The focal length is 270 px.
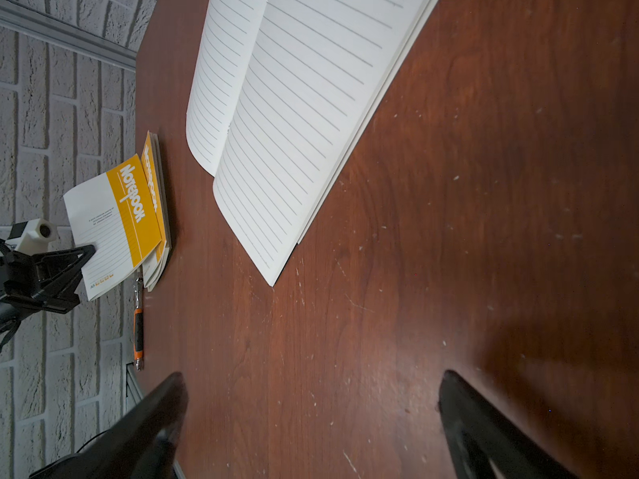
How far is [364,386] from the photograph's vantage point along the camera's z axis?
0.140m

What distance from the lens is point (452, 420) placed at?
0.089 meters

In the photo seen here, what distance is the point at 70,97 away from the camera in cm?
59.7

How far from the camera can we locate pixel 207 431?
29.6 cm

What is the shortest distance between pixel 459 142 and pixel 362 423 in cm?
13.3

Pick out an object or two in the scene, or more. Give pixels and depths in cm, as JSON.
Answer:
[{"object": "orange notebook cover", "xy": [126, 211], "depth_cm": 41.9}]

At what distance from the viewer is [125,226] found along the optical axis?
0.414m

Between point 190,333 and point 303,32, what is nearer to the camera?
point 303,32

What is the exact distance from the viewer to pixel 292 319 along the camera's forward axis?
18.5cm

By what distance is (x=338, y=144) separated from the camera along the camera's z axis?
0.148 m

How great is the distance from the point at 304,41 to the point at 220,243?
7.25 inches

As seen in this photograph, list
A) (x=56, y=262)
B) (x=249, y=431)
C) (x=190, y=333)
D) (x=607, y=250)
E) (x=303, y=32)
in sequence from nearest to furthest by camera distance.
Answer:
(x=607, y=250) → (x=303, y=32) → (x=249, y=431) → (x=190, y=333) → (x=56, y=262)

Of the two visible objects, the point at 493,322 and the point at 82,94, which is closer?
the point at 493,322

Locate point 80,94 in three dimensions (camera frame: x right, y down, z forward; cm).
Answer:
(-55.3, -31.4, 61.0)

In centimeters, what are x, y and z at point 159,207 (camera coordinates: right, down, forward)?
(-23.5, -4.4, 39.2)

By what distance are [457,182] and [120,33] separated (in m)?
0.827

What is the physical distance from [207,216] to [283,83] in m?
0.169

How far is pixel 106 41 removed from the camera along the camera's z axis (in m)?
0.624
